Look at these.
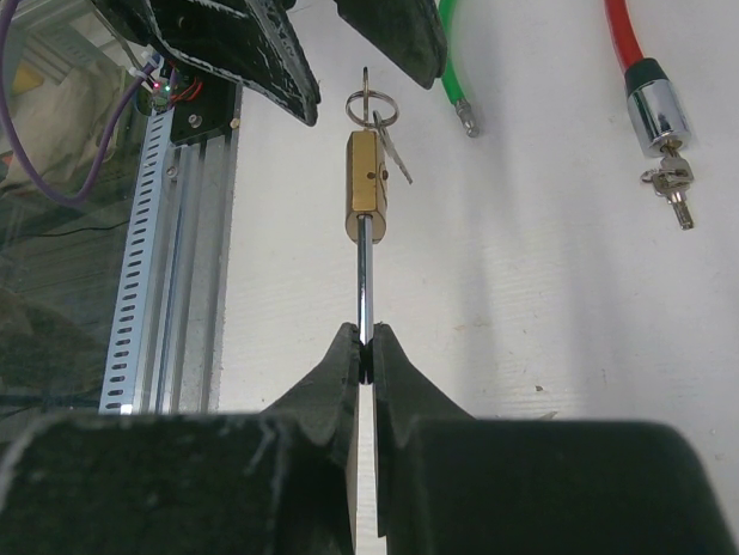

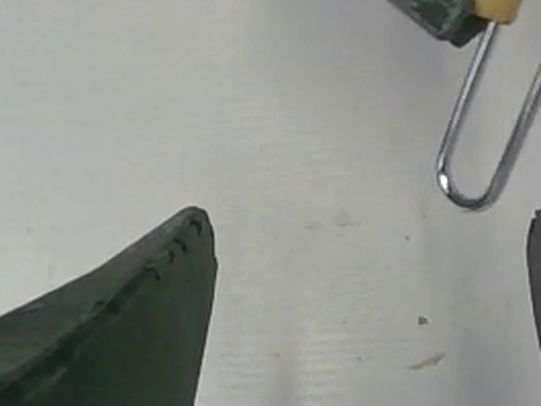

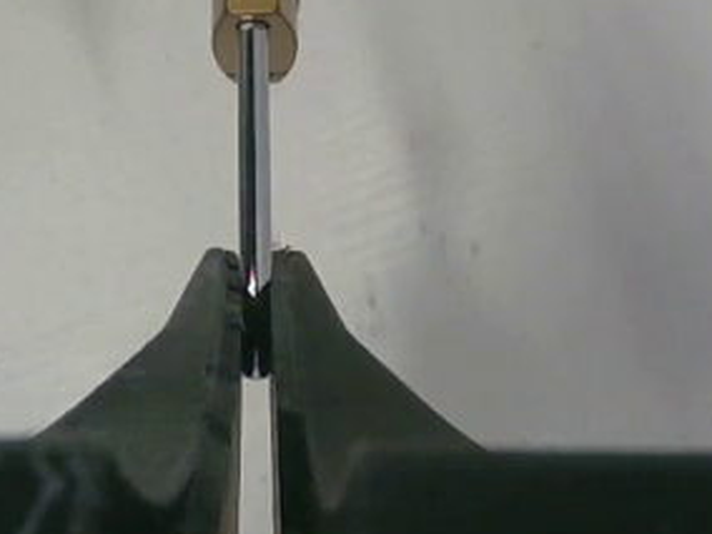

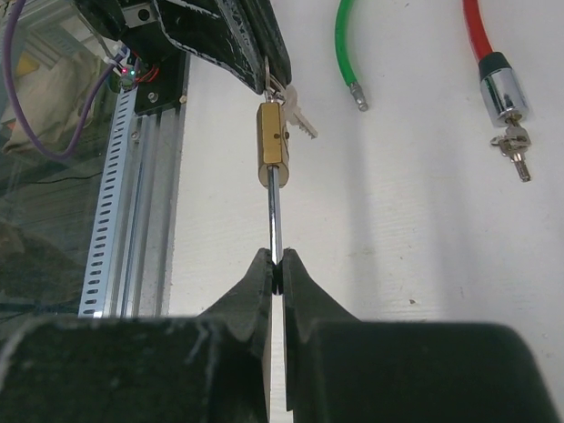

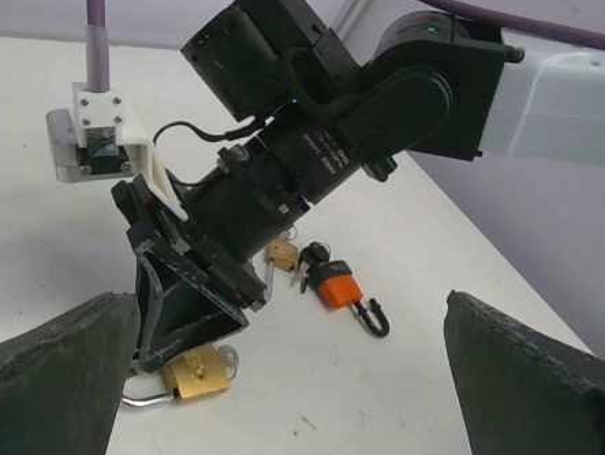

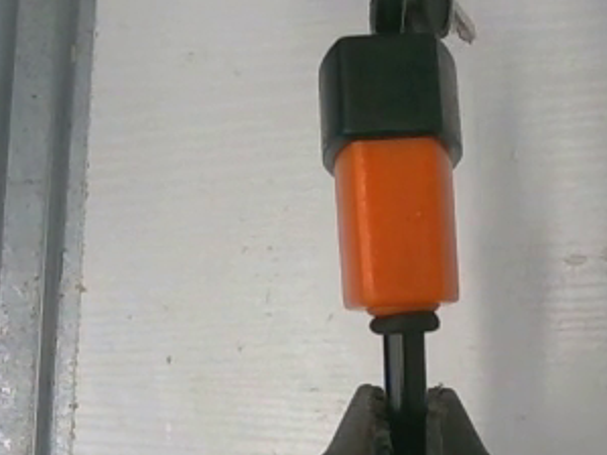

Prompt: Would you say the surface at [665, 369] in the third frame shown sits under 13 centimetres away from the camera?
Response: no

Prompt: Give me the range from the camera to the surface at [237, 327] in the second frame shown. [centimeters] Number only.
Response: 33.3

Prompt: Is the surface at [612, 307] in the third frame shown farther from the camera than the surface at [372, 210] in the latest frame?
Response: yes

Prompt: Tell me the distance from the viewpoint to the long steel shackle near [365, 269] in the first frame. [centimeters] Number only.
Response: 13.6

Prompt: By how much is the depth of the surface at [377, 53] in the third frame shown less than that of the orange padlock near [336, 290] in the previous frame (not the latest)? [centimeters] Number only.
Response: 19.1

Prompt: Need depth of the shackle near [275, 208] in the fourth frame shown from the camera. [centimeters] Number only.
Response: 14.0

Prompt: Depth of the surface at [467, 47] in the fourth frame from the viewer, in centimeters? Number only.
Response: 32.8

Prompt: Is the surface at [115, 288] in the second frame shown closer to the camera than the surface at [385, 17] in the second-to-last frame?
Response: yes

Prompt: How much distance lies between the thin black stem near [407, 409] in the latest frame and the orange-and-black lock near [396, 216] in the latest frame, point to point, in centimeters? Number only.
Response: 3.1

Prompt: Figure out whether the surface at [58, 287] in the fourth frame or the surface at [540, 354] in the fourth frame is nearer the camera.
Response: surface at [540, 354] in the fourth frame

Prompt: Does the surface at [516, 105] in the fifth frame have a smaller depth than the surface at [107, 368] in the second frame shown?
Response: no

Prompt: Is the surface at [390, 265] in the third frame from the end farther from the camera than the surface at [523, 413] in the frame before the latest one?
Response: yes

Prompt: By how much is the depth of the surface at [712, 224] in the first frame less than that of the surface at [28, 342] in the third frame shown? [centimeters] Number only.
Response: 6.1

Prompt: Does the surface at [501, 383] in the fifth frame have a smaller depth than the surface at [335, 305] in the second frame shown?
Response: yes

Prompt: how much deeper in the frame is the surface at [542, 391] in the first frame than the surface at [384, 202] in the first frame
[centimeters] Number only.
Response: 13.2

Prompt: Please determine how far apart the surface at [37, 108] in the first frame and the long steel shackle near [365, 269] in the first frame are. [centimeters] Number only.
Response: 106.5

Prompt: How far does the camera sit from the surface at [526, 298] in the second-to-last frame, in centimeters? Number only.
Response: 73.3

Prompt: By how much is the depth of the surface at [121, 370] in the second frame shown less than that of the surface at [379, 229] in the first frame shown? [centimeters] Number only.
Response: 3.9

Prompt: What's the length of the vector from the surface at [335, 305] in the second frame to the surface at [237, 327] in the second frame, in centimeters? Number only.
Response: 4.1

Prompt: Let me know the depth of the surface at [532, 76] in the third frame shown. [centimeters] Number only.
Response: 30.3

